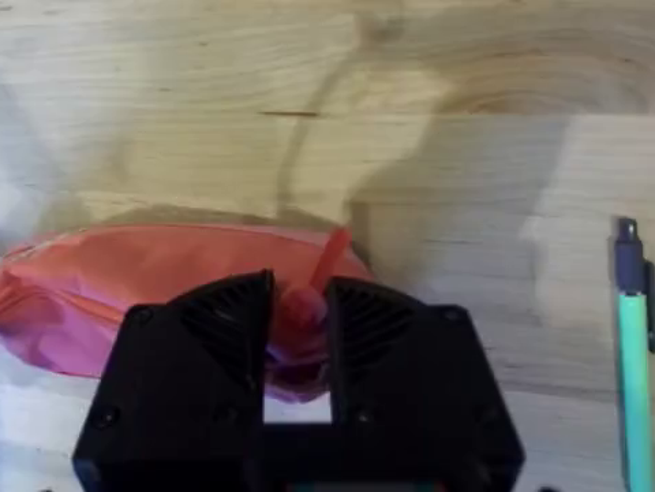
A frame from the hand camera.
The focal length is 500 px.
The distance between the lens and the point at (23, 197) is 29 cm.
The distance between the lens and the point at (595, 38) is 22 cm.
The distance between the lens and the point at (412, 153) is 24 cm.
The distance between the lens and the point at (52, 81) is 27 cm.
